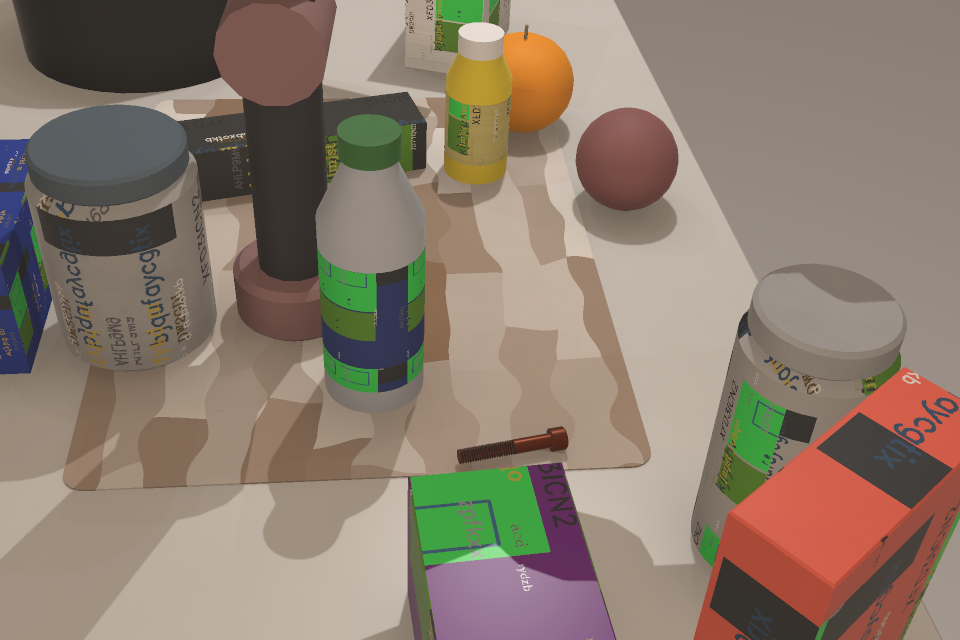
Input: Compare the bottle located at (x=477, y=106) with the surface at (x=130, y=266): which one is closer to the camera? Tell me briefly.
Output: The closer one is the surface at (x=130, y=266).
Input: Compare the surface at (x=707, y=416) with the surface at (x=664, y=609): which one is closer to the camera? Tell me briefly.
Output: The closer one is the surface at (x=664, y=609).
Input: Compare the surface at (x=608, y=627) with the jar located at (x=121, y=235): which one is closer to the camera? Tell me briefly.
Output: The closer one is the surface at (x=608, y=627).
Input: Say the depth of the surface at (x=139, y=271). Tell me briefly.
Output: 0.574 m.
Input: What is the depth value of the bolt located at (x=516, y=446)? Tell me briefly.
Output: Maybe 0.576 m.
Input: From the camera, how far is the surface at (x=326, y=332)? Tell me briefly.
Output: It's roughly 0.584 m from the lens.
